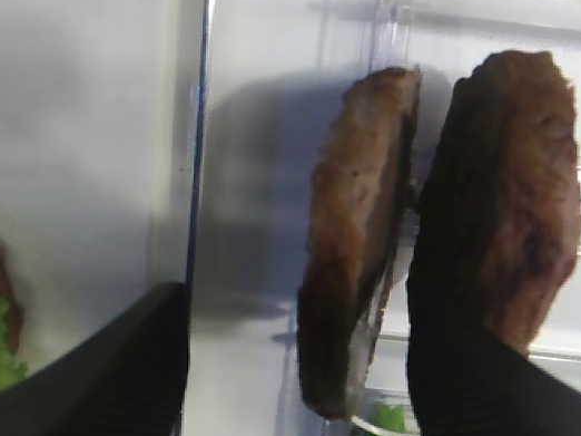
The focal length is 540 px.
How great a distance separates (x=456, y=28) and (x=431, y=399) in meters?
0.128

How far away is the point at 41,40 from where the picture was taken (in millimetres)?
186

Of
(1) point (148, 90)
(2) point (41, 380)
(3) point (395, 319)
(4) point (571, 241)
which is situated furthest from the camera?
(3) point (395, 319)

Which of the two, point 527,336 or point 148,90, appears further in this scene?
point 148,90

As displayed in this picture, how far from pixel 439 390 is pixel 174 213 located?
0.420ft

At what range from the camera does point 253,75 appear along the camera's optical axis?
0.188m

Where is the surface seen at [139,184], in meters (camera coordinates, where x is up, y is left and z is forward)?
(0.012, 0.055, 0.198)

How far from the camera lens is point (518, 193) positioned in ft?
0.344

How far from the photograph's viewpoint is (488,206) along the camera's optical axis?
113 millimetres

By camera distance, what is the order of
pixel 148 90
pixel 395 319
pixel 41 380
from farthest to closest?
pixel 395 319, pixel 148 90, pixel 41 380

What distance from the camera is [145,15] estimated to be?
0.183 m

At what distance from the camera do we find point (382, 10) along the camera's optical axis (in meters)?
0.180

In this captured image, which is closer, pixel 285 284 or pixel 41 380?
pixel 41 380

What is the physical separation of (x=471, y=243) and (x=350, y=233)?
0.031 metres

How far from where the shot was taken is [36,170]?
0.199 m

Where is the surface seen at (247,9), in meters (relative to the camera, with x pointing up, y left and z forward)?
(0.070, 0.014, 0.183)

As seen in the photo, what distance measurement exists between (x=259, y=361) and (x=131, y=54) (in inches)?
4.90

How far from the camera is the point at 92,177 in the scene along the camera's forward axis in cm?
19.8

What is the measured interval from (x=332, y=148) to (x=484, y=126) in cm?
3.9

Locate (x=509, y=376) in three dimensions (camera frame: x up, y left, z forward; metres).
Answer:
(-0.023, -0.033, 0.081)

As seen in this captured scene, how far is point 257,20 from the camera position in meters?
0.183

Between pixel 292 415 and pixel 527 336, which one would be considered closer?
pixel 527 336
